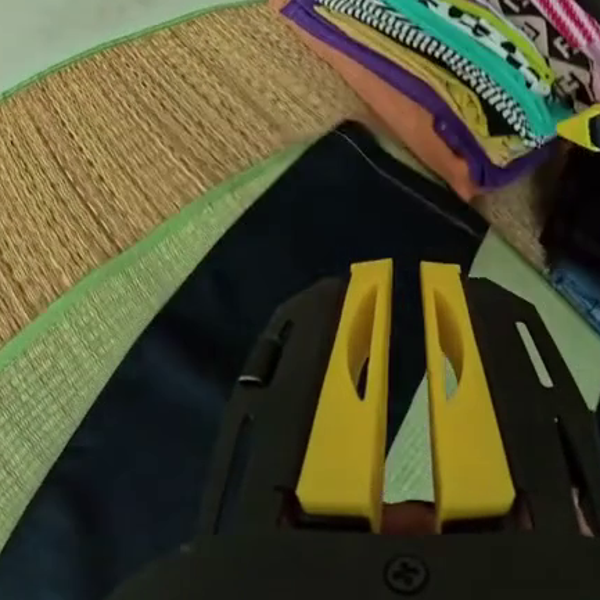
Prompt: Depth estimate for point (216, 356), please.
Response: 29.3 centimetres.

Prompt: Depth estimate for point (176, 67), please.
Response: 40.6 centimetres.

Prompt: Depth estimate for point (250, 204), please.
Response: 35.2 centimetres.

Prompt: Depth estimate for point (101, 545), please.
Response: 22.6 centimetres.

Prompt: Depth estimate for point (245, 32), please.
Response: 45.3 centimetres.

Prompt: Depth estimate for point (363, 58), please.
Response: 38.0 centimetres.

